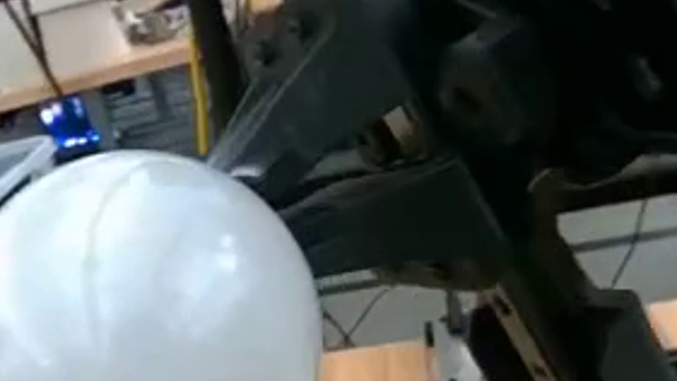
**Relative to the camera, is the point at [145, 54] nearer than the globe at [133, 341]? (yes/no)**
no

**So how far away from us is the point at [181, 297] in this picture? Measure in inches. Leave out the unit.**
4.5

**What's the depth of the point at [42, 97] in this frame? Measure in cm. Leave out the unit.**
229.2

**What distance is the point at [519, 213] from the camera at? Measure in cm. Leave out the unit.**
17.0

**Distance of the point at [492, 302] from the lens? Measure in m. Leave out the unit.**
0.187

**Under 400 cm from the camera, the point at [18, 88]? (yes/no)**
yes

